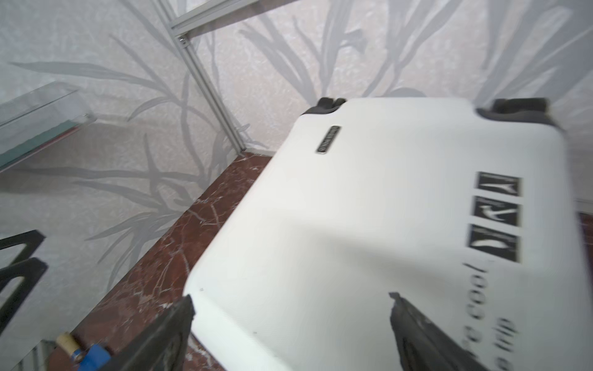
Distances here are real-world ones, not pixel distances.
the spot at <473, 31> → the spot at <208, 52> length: 23.7 inches
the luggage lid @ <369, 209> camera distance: 7.8 inches
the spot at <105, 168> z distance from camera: 21.6 inches
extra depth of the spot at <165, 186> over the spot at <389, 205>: 18.8 inches
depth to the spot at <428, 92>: 14.8 inches
